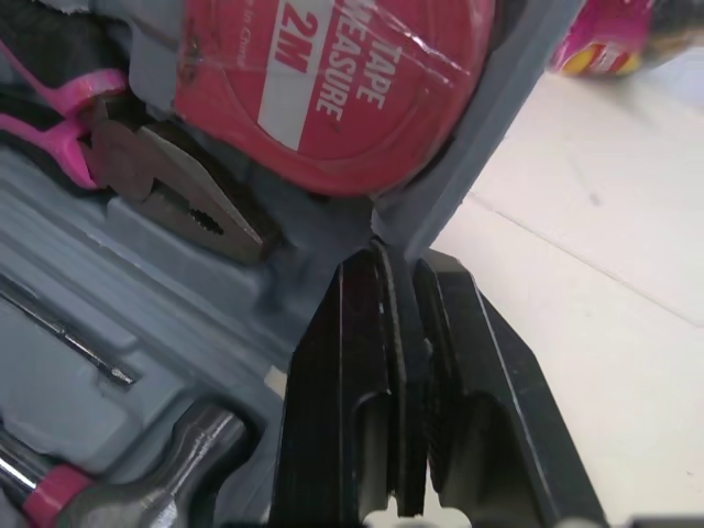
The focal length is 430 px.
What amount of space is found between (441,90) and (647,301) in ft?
0.80

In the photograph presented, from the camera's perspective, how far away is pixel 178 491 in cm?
9.7

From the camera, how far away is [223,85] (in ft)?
0.27

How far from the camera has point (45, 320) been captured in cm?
11.9

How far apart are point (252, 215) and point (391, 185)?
48 millimetres

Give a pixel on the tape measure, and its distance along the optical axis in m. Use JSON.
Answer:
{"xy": [331, 89], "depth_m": 0.071}

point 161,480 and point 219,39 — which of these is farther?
point 161,480

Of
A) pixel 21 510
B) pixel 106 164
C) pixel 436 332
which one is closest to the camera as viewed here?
pixel 436 332

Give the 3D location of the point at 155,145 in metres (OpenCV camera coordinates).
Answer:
(-0.049, -0.030, 0.108)

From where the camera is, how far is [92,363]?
116mm

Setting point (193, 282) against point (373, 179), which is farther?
point (193, 282)

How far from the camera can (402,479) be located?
60 mm

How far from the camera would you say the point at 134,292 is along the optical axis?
125mm

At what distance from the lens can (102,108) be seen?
11.0 centimetres

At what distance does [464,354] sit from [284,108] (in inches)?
2.02

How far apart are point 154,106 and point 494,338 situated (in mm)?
97

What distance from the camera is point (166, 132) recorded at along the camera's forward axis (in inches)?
4.24

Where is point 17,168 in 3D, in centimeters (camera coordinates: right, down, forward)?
(-10.8, -3.1, 13.9)
